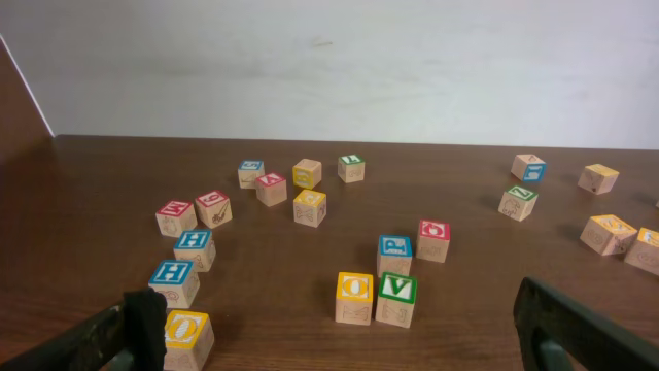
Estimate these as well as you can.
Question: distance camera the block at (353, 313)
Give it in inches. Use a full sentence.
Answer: Measured from the camera, the block at (353, 313) is 10.9 inches away.

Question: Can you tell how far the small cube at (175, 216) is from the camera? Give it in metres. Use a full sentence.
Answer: The range from the camera to the small cube at (175, 216) is 0.362 metres.

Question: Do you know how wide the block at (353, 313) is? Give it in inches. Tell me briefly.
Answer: The block at (353, 313) is approximately 1.1 inches in width.

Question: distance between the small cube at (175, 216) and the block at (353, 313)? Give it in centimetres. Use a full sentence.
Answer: A string stretched from the small cube at (175, 216) to the block at (353, 313) would measure 21.8 centimetres.

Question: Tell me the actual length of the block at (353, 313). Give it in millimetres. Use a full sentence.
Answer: Based on the photo, the length of the block at (353, 313) is estimated at 41 millimetres.

